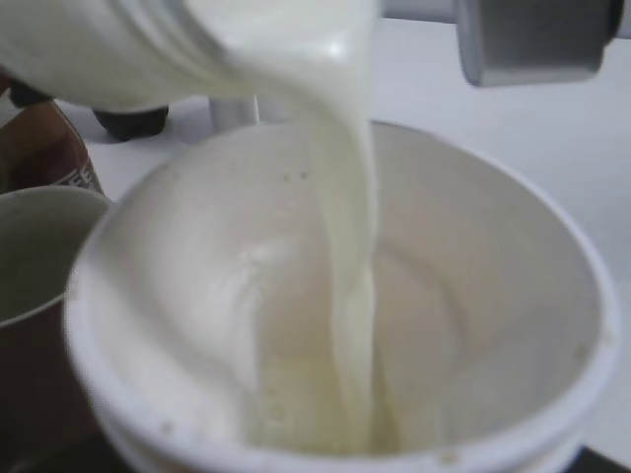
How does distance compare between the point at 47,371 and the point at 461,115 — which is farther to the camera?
the point at 461,115

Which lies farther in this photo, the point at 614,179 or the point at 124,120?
the point at 124,120

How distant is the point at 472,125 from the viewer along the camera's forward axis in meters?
0.39

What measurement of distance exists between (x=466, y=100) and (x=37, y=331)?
372 millimetres

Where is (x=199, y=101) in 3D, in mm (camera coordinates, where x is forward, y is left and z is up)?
(448, 107, 109)

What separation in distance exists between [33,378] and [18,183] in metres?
0.12

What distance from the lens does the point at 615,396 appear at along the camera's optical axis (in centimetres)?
21.1

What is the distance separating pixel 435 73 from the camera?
1.535 ft

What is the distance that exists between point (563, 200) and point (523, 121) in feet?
0.33

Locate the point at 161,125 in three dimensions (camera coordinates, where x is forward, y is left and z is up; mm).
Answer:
(410, 130, 80)

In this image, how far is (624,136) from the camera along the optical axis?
364 millimetres

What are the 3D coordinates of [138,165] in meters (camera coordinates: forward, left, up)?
(0.372, 0.135, 0.042)

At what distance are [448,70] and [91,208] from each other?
37.2 cm

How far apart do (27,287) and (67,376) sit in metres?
0.07

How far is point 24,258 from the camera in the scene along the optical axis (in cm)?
21.7

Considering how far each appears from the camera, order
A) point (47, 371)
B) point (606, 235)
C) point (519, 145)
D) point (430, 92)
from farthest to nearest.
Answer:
point (430, 92), point (519, 145), point (606, 235), point (47, 371)

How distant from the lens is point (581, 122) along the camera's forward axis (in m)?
0.38

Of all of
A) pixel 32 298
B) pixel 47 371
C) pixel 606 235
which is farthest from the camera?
pixel 606 235

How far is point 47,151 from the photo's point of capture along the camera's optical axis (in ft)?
0.81

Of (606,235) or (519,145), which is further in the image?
(519,145)

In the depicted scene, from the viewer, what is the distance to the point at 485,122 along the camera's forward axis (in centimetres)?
39.1

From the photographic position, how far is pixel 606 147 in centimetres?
35.4
